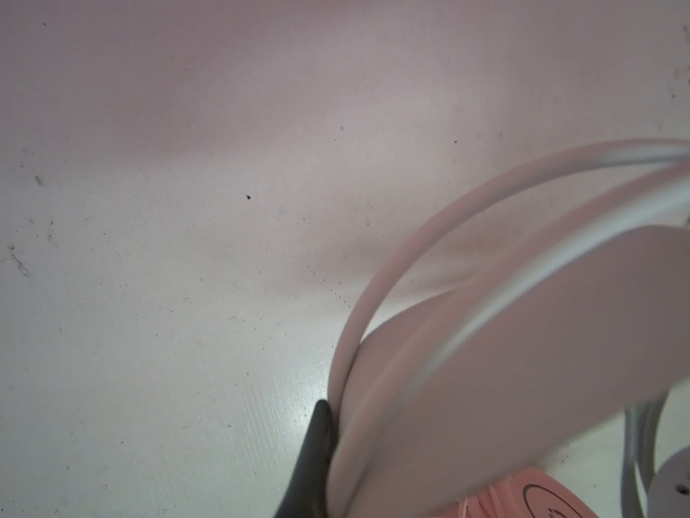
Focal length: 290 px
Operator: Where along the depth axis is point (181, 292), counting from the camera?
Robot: Roughly 197 millimeters.
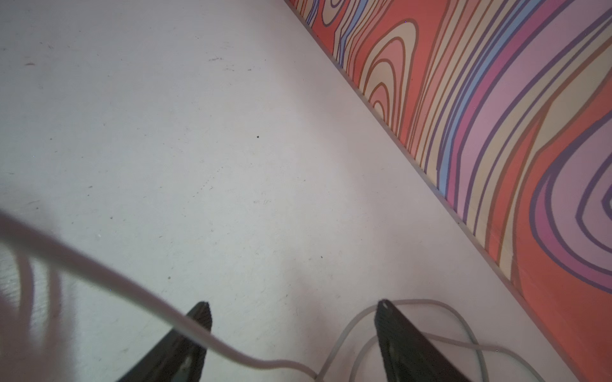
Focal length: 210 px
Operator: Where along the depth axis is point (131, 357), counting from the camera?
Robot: Roughly 143 millimeters.
